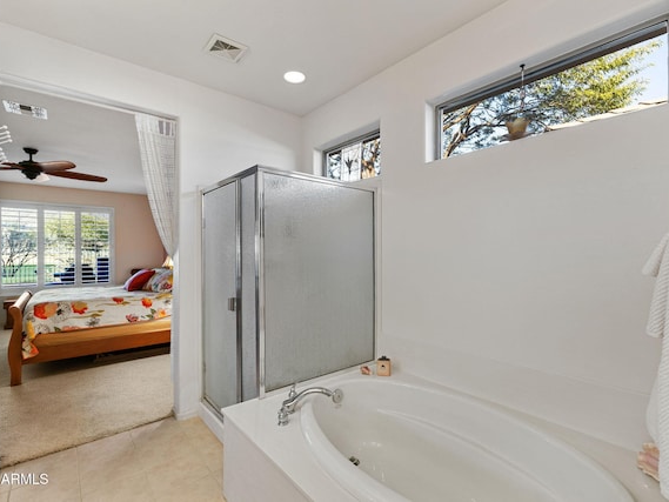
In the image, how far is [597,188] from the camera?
1552 mm

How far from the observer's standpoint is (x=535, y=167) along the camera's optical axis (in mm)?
1747

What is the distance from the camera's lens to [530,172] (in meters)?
1.76

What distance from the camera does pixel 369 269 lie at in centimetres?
259

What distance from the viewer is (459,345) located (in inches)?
81.5

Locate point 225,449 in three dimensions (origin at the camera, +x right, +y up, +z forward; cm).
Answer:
(-56, -101, 179)

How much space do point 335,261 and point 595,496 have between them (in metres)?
1.70

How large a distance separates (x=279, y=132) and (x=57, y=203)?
494 centimetres

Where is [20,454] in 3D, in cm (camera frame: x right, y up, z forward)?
(-190, -123, 216)

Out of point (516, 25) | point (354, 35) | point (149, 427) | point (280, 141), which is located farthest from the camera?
point (280, 141)

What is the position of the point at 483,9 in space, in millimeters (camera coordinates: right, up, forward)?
(815, 1315, 1906)

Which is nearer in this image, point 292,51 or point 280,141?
point 292,51

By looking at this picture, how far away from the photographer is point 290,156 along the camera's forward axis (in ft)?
10.9

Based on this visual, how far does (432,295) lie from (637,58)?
1.53 meters

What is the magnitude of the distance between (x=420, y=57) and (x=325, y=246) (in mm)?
1383

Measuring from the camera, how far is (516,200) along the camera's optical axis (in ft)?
5.95

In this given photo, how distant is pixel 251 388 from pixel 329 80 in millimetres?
2246

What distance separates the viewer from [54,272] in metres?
5.99

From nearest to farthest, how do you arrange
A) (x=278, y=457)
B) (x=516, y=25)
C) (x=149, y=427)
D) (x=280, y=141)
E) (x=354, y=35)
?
(x=278, y=457) → (x=516, y=25) → (x=354, y=35) → (x=149, y=427) → (x=280, y=141)

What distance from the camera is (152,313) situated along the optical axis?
415cm

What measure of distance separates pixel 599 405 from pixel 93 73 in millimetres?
3384

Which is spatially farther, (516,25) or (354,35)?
(354,35)
